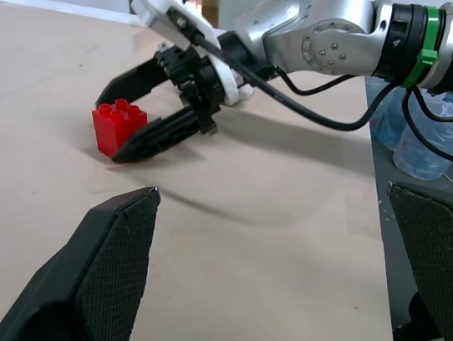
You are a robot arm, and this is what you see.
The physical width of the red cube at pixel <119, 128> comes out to 4.1 cm.
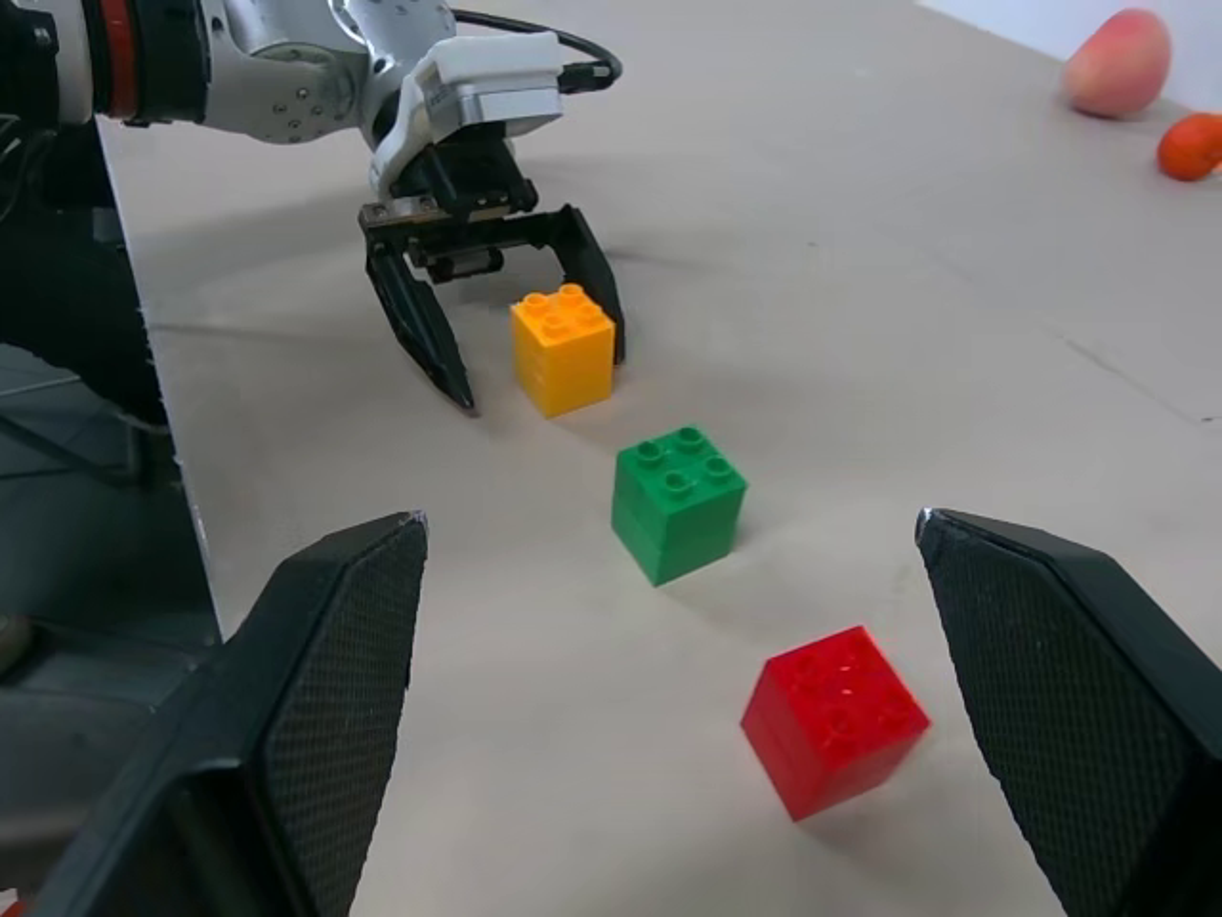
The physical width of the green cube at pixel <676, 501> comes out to 4.7 cm.
